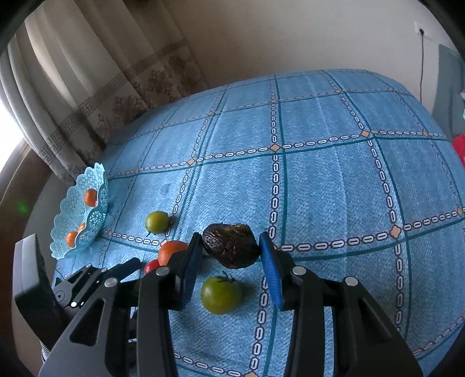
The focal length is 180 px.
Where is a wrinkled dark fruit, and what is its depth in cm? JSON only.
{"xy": [231, 245], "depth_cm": 10.4}
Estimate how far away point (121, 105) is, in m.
0.518
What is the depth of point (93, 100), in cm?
39.5
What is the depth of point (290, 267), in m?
0.081
